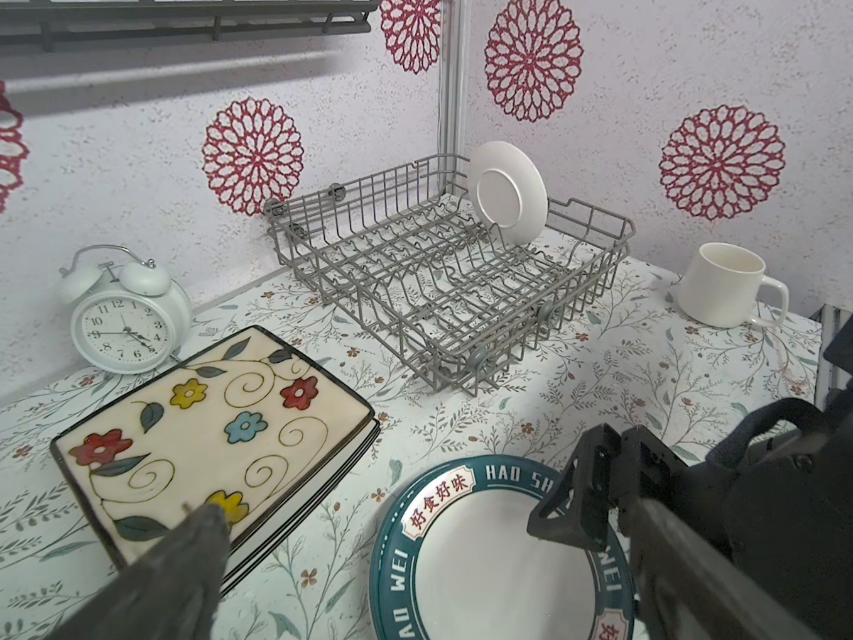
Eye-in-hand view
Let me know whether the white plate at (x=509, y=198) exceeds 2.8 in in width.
Yes.
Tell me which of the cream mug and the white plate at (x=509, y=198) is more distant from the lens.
white plate
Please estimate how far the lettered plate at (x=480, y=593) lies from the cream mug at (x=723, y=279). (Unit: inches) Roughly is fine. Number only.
20
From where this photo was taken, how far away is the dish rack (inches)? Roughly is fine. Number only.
26
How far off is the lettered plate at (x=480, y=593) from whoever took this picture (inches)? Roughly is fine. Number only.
13
